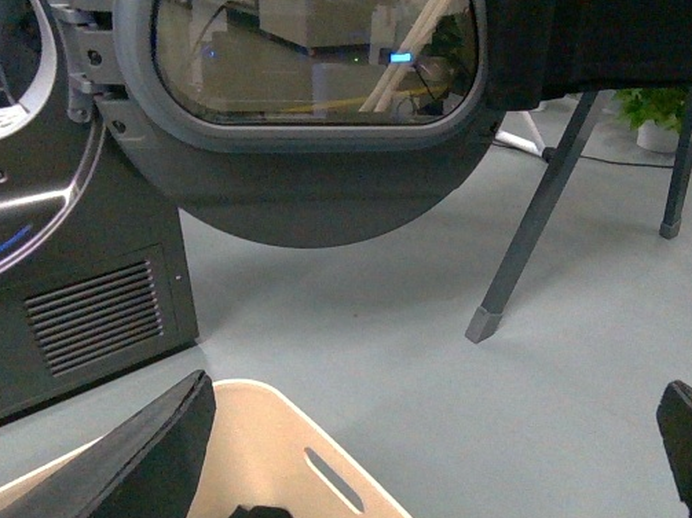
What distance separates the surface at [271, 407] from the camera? 48.2 centimetres
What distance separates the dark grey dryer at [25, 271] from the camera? 72.6 centimetres
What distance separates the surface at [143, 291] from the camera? 82.0 centimetres
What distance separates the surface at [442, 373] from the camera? 88.2 centimetres
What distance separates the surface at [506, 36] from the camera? 62.5 centimetres
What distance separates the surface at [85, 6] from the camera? 55.7 centimetres
